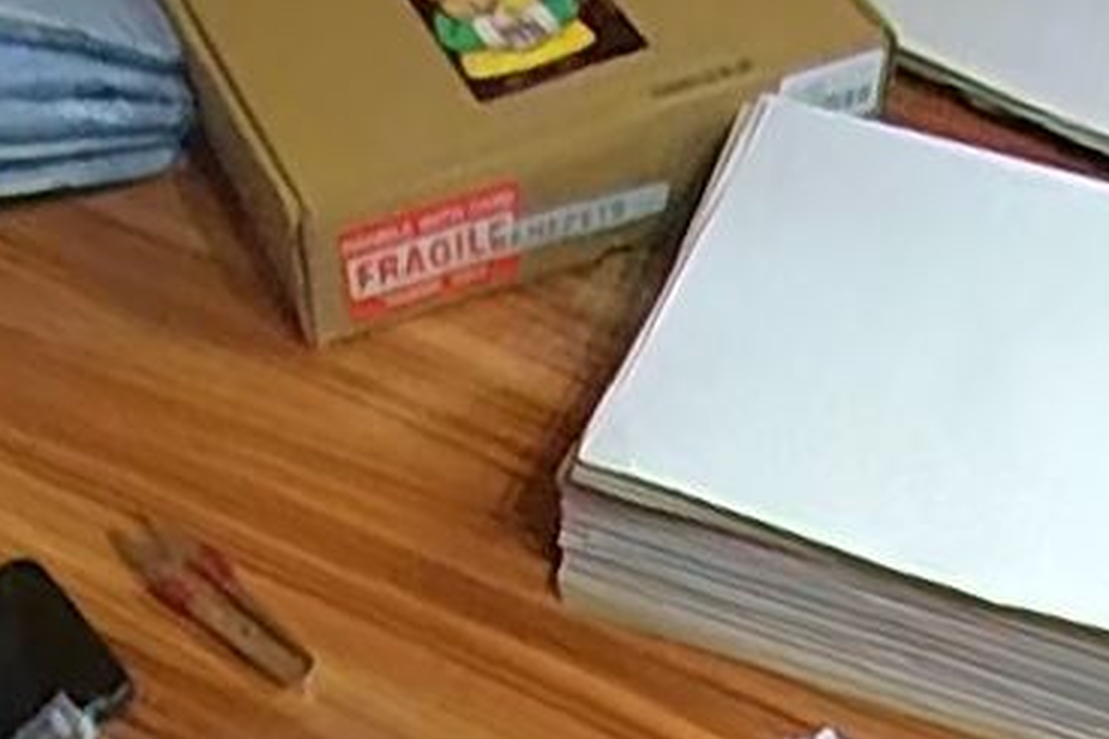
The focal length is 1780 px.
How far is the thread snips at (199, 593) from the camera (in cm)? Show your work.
Edge pixels: (114, 529), (312, 672)
Real size ~ 8.9 cm
Size in the image = sqrt((312 - 114)**2 + (672 - 529)**2) = 244 px
Depth = focal length * real size / size in the image = 1780 * 8.9 / 244 = 64.9 cm
